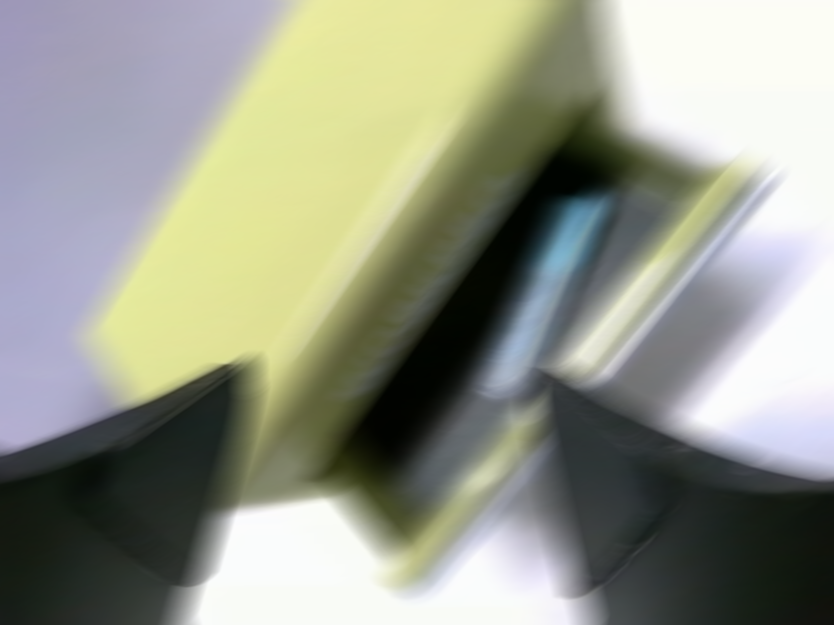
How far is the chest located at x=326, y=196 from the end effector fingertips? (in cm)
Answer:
10.8
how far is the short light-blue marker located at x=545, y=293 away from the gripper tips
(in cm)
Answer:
15.6
